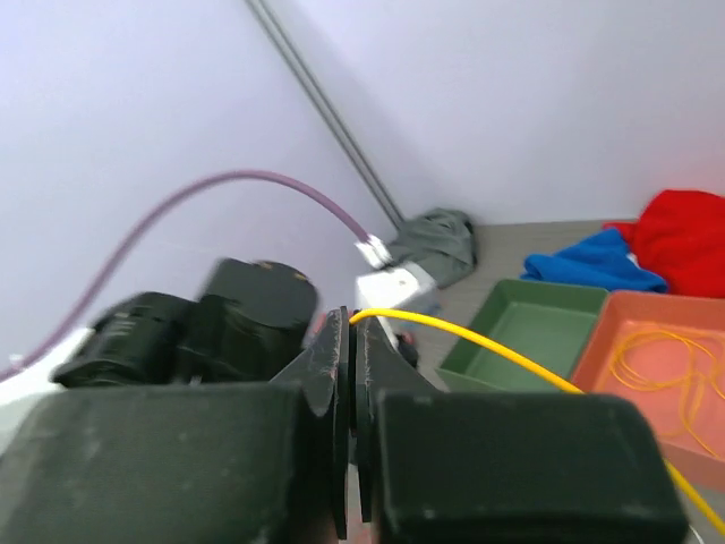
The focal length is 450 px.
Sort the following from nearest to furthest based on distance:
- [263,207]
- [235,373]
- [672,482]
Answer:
[672,482] < [235,373] < [263,207]

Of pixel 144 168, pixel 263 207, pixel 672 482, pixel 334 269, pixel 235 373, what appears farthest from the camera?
pixel 334 269

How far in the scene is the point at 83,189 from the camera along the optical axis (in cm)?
71.2

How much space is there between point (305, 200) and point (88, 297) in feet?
1.48

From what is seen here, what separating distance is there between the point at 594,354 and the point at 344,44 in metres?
0.68

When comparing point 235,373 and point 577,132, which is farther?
point 577,132

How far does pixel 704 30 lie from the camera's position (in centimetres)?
50.9

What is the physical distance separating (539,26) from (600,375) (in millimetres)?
478

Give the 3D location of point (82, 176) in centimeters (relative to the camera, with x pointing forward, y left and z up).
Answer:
(71.1, 45.7, 15.4)

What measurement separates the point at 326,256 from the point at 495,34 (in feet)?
1.81

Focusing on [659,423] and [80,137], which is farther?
[80,137]

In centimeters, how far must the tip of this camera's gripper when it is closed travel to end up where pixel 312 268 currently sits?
84.5

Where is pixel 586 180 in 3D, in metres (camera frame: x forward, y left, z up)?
(0.743, -0.374, 0.153)

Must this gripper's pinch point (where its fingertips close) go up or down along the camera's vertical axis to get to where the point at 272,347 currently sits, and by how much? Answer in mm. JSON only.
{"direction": "down", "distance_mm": 24}

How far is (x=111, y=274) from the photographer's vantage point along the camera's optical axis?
0.74m

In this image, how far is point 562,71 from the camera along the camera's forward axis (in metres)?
0.64

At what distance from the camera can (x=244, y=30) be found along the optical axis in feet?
2.83

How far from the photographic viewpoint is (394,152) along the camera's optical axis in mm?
972

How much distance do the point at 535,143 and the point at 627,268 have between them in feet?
0.88

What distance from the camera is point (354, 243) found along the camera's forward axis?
105.5 cm

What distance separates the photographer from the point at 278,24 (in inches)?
34.86

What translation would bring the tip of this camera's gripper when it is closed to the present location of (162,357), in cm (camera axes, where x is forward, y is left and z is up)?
(13.0, 12.5, -3.7)

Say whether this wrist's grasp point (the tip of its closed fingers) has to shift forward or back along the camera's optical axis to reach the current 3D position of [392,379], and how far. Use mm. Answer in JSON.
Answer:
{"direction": "back", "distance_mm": 60}

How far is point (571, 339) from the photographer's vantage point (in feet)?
2.08

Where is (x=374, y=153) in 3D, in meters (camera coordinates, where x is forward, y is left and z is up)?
(1.016, -0.023, 0.270)

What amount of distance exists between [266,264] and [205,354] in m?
0.06

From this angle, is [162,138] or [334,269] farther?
[334,269]
